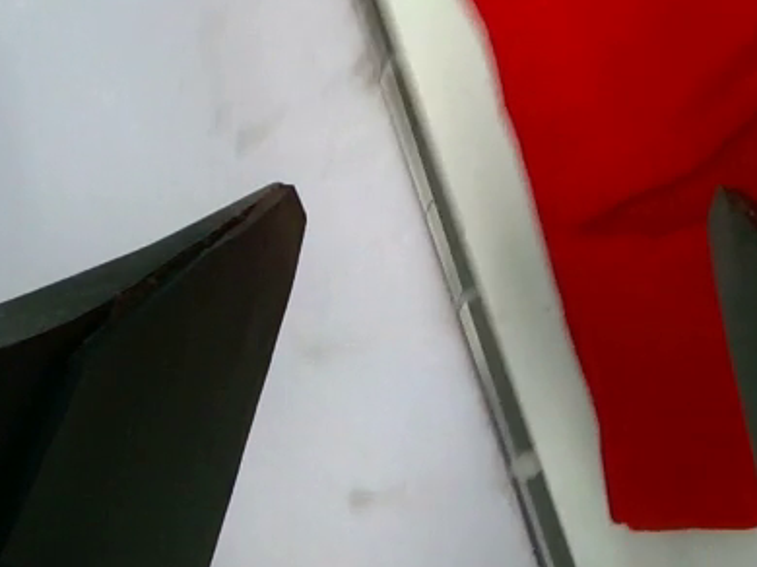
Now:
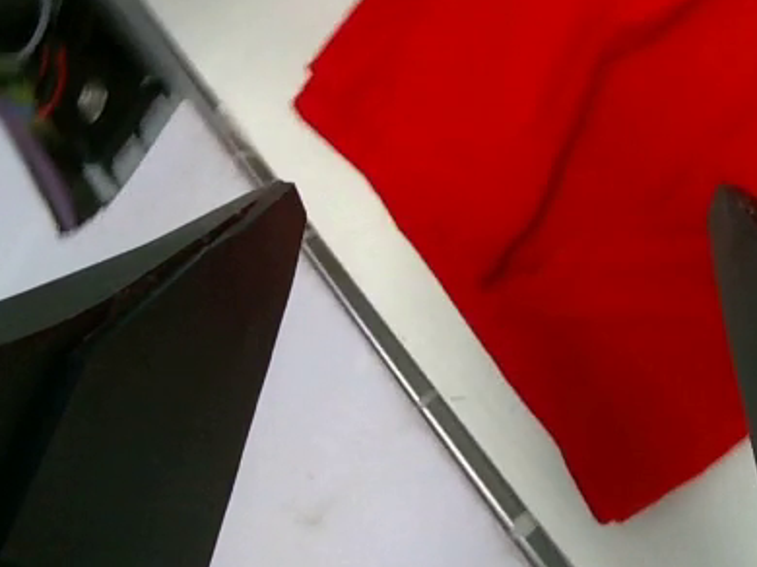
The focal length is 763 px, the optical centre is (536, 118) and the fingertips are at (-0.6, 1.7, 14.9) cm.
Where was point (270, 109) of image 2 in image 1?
out of view
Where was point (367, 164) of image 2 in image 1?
[494, 21]
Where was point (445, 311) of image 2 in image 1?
[525, 227]
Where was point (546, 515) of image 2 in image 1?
[556, 473]
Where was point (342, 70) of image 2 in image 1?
out of view
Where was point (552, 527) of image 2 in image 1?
[557, 485]
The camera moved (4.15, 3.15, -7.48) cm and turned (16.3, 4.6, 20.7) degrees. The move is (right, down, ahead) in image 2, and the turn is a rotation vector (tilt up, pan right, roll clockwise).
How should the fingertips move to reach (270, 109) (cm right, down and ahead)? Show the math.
In image 1: out of view, so can't triangulate
Depth ≈ 36.8 cm
Right of the camera = (x - centre x) × depth / focal length = (270 - 536) × 36.8 / 763 = -12.8 cm
Down from the camera = (y - centre y) × depth / focal length = (109 - 118) × 36.8 / 763 = -0.4 cm
From the fingertips = (right, down, depth) - fingertips = (-12.8, -0.4, 36.8) - (-0.6, 1.7, 14.9) = (-12.2, -2.1, 21.9) cm
Would closing now pinch that exact spot? no
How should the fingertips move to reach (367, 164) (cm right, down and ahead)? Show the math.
In image 1: (494, 21)
Lens distortion: small
Without the rotation = (494, 21) rotated by (-16.3, -4.6, -20.7) degrees = (440, 268)
Parallax in y = 268 - 164 = 104 px
Pixels from centre = 268 - 118 = 150 px
Depth = (focal length × move down - pixels from centre × move ahead) / parallax = (763 × 3.15 - 150 × (-7.48)) / 104 = (2403.45 - (-1122)) / 104 = 3525.45 / 104 = 33.9 cm
Right of the camera = (x - centre x) × depth / focal length = (367 - 536) × 33.9 / 763 = -7.5 cm
Down from the camera = (y - centre y) × depth / focal length = (164 - 118) × 33.9 / 763 = 2.0 cm
From the fingertips = (right, down, depth) - fingertips = (-7.5, 2.0, 33.9) - (-0.6, 1.7, 14.9) = (-6.9, 0.3, 19.0) cm
Would closing now pinch that exact spot? no
